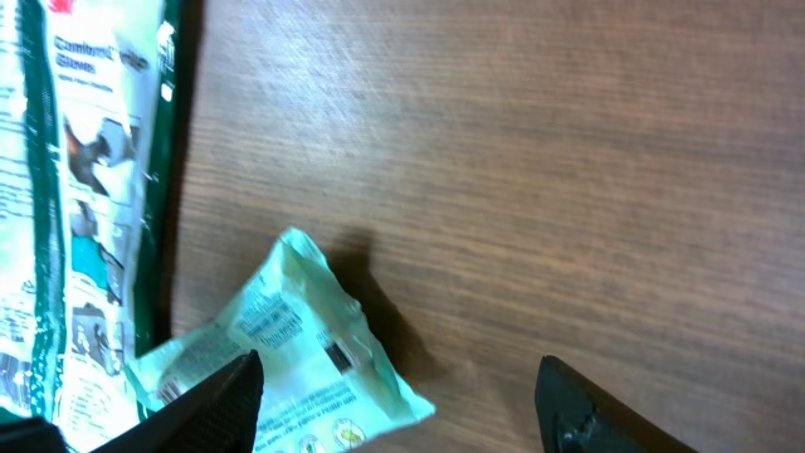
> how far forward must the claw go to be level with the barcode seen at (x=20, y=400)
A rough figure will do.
4 in
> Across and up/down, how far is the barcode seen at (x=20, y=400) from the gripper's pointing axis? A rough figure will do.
9 in to the left, 5 in down
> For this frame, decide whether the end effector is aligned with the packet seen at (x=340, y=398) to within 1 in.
No
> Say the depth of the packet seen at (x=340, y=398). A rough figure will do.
5 in
